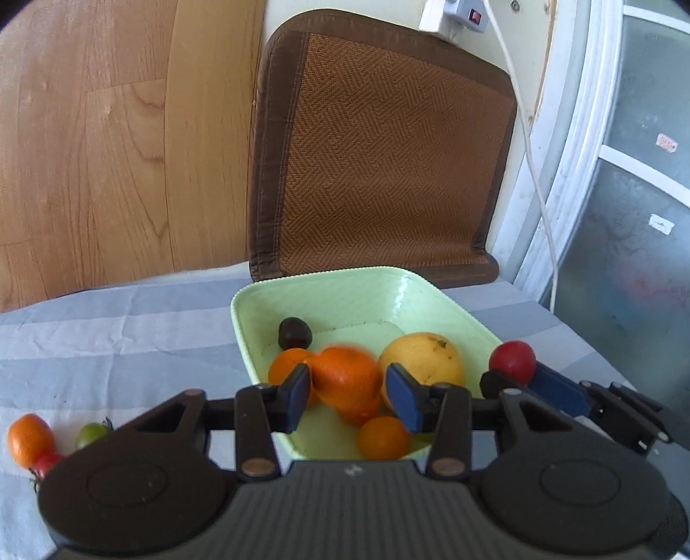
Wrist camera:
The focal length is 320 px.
Quick one: depth of the dark round fruit near (294, 333)? Give it in cm. Return JSON.
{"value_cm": 24.4}
What's the camera depth reading for the yellow citrus fruit near (425, 358)? Give it in cm. Return JSON.
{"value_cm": 19.3}
Do you think the point at (399, 196) or the point at (271, 134) is closer to the camera? Return JSON.
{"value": "point at (271, 134)"}
What's the distance from my viewpoint to the pale green tray near (328, 289)? Give it in cm. Return JSON.
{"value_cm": 27.7}
Work out how far the orange near (345, 377) is from the camera's viewpoint. Give it in cm. Return JSON.
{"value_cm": 14.6}
What's the depth to the point at (437, 129)? Give it in cm. Return JSON.
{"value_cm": 35.4}
Tell me the distance from the viewpoint to the point at (278, 288). Give it in cm. Return JSON.
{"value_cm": 25.3}
